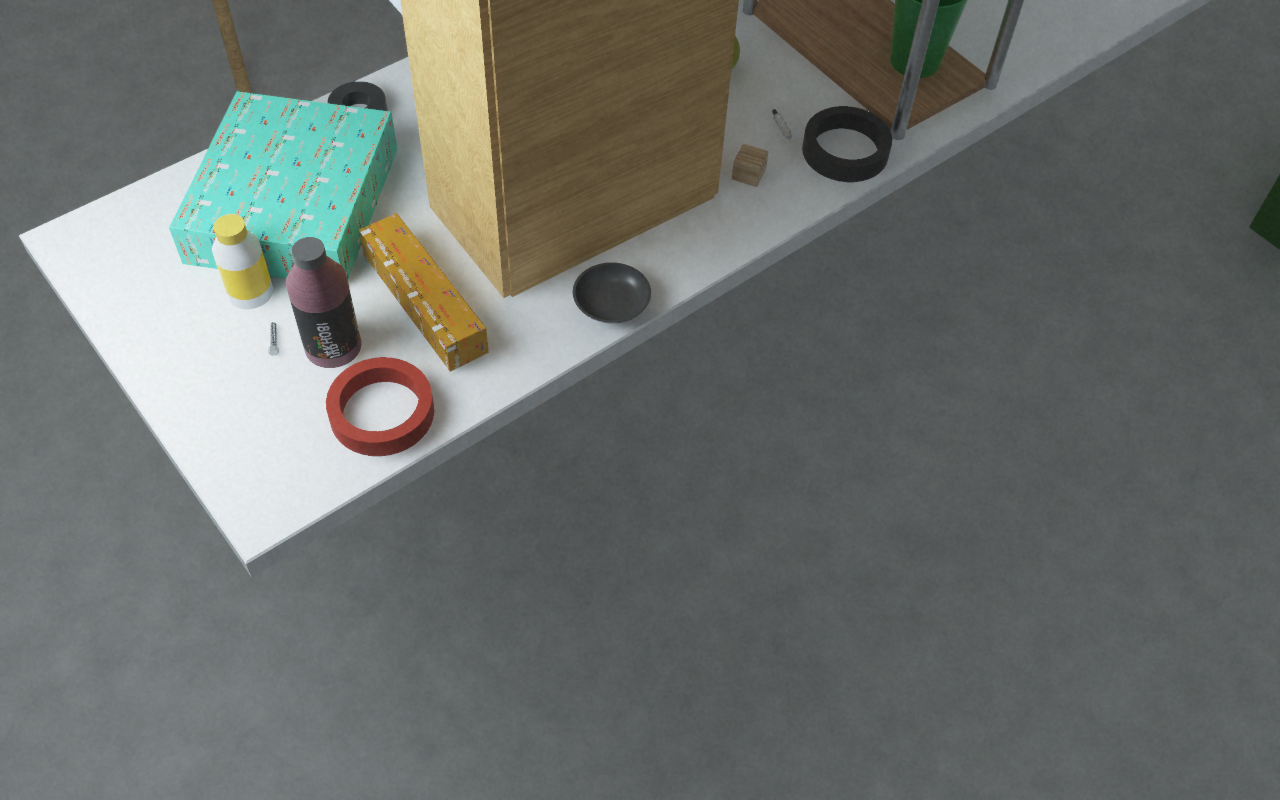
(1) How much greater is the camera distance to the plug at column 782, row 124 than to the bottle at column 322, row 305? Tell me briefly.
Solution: Approximately 0.29 m.
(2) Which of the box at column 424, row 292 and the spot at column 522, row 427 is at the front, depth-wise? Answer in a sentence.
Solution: The box at column 424, row 292 is closest.
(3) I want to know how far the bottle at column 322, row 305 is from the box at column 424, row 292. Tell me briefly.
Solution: Best guess: 0.12 m.
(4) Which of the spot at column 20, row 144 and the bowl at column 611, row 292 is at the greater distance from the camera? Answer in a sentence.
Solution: The spot at column 20, row 144 is more distant.
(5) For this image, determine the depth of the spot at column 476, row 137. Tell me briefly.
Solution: Around 1.24 m.
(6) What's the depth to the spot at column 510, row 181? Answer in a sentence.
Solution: The camera is 1.27 m from the spot at column 510, row 181.
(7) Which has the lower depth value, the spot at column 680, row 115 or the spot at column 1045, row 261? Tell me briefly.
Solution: Closer: the spot at column 680, row 115
